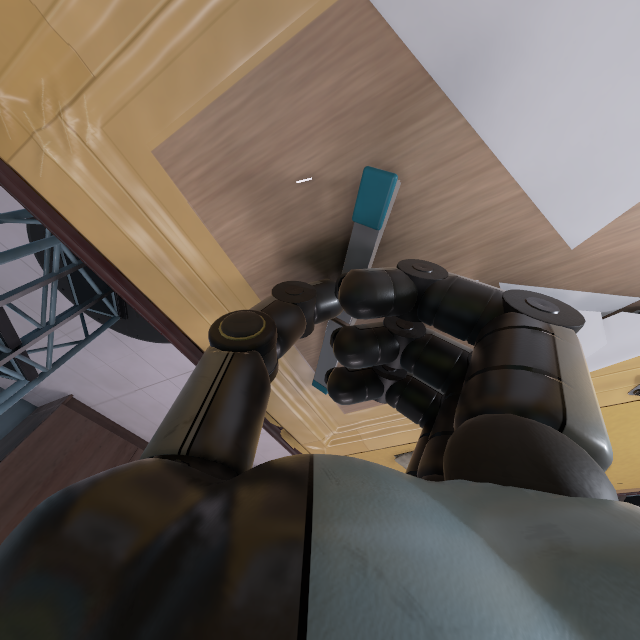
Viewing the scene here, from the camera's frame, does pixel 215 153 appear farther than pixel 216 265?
No

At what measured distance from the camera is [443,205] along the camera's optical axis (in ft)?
0.465

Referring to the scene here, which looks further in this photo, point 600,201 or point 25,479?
point 25,479

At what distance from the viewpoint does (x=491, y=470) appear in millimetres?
40

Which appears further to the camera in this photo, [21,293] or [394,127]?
[21,293]

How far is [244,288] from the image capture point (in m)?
0.181

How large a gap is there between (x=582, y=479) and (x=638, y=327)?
7.80 inches

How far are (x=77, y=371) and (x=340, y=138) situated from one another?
2.064m

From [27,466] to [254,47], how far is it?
2.226m

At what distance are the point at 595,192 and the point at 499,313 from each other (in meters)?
0.127

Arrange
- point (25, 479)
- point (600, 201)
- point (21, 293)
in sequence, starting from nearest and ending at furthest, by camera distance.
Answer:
point (600, 201) < point (21, 293) < point (25, 479)

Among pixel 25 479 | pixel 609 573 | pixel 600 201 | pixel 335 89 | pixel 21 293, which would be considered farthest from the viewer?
pixel 25 479

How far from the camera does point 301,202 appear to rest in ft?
0.473

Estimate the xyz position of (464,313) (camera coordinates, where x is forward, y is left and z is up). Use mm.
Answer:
(88, -53, 2)

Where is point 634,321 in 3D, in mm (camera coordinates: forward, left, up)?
(149, -196, -1)

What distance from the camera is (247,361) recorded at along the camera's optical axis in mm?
89

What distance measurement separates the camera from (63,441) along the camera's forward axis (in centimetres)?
149.2

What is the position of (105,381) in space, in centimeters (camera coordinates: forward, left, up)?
(151.9, 136.5, -39.1)

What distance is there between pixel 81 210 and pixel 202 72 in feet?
0.357

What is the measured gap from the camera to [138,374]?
4.803 feet

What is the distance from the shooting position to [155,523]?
0.033m

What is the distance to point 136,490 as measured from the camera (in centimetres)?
3.7

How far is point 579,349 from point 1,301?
2.509 feet
